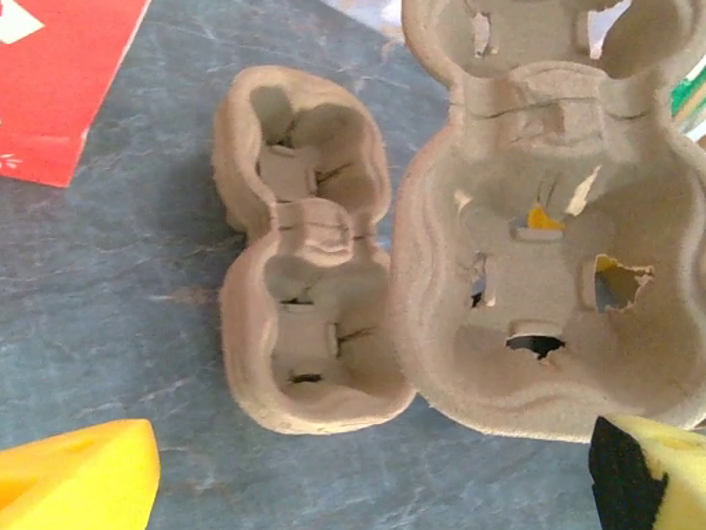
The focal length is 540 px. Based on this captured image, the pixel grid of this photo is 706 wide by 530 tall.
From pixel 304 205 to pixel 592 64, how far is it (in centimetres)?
15.8

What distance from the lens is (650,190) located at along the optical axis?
179mm

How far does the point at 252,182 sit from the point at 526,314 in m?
0.161

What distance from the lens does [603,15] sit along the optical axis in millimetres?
215

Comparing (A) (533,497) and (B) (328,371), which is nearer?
(B) (328,371)

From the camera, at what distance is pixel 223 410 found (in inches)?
11.95

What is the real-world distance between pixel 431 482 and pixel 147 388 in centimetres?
19.6

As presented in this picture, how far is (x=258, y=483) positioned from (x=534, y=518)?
22.8 centimetres

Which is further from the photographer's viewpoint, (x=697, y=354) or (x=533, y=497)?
(x=533, y=497)

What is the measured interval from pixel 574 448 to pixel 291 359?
0.293 metres

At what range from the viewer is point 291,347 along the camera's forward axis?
1.014ft

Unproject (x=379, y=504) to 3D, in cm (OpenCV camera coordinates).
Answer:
(1.6, 14.7, 33.8)

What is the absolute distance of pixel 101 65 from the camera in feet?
0.698

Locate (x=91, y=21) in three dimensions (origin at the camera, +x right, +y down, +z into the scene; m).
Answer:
(-0.094, -0.088, 0.191)

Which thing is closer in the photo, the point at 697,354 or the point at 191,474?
the point at 697,354

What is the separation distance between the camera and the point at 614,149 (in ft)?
0.580

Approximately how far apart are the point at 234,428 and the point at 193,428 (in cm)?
2.3

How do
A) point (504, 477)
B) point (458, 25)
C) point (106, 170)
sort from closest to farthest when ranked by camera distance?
point (458, 25)
point (106, 170)
point (504, 477)

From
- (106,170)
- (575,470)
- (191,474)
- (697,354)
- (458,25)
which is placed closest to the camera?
(697,354)

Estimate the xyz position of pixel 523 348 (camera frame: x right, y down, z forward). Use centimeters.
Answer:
(5.9, 2.9, 18.7)

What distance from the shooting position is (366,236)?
1.053ft

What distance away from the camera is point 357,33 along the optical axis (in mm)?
506

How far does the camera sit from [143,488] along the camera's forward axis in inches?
3.66
